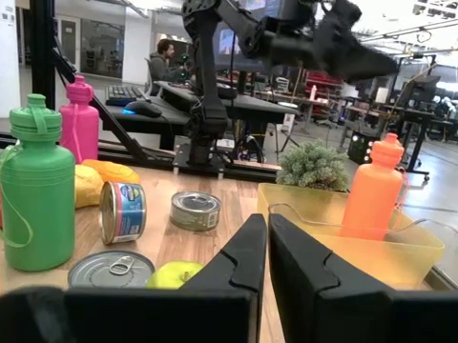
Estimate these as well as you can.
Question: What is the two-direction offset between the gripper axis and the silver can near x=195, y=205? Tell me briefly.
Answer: It's 81 mm left and 175 mm down.

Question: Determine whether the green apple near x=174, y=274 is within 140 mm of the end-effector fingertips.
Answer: No

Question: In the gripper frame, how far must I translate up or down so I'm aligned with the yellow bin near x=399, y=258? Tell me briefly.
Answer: Move 210 mm down.

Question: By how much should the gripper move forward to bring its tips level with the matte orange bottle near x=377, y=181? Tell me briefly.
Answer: It's 362 mm.

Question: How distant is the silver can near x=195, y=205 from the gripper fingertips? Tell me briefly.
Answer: The fingertips are 417 mm from the silver can near x=195, y=205.

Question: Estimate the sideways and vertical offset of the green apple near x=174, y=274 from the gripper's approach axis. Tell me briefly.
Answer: Go 71 mm left and 138 mm down.

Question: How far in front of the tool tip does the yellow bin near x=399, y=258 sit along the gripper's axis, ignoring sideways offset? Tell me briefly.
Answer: Close to 271 mm.

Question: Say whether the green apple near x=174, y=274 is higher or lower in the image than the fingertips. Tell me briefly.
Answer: In the image, the green apple near x=174, y=274 appears lower than the fingertips.

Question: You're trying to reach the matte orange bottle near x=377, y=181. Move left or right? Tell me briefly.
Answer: Pretty sure it's right.

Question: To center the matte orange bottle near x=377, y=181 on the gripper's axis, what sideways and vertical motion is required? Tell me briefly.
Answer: Move the gripper 212 mm right and 130 mm down.

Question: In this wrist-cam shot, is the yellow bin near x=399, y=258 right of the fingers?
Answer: Yes

